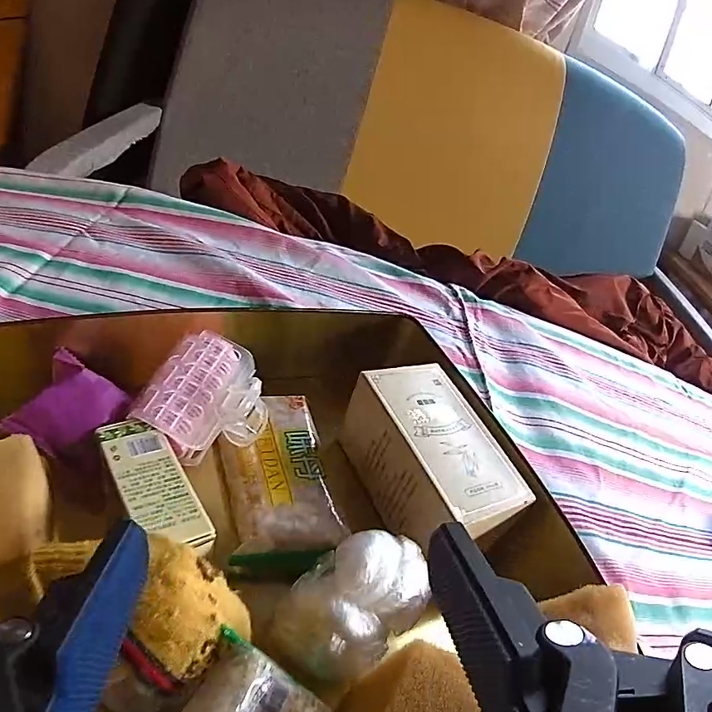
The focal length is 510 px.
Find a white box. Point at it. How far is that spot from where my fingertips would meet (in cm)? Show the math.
Where the fingertips would meet: at (284, 524), depth: about 13.1 cm
White box: at (429, 465), depth: about 21.7 cm
Ahead = object depth - fingertip depth = 21.7 - 13.1 = 8.6 cm
Right of the fingertips: about 6.4 cm
Down from the fingertips: about -0.2 cm
Distance = sqrt(ahead^2 + right^2 + down^2) = sqrt(8.6^2 + 6.4^2 + (-0.2)^2) = 10.7 cm
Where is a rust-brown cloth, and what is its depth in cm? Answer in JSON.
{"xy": [614, 311], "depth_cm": 61.2}
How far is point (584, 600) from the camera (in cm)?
16.5
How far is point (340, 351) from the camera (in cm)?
31.3
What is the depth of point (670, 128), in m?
0.798
